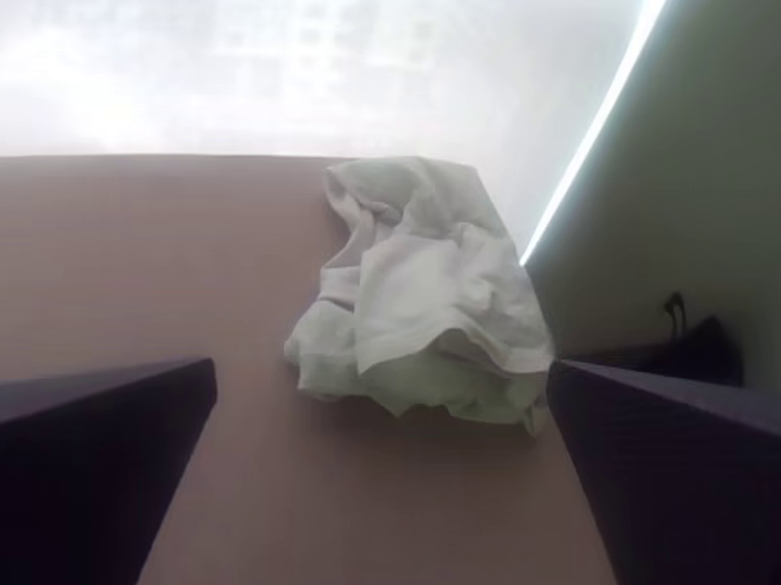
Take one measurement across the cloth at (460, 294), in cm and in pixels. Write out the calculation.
Physical size ≈ 17.3 cm
Endpoints: (322, 270), (539, 309)
Apparent size = √((539 - 322)² + (309 - 270)²) = 220 px
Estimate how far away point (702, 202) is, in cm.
103.9
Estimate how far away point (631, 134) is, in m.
0.85
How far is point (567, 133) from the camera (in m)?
0.82
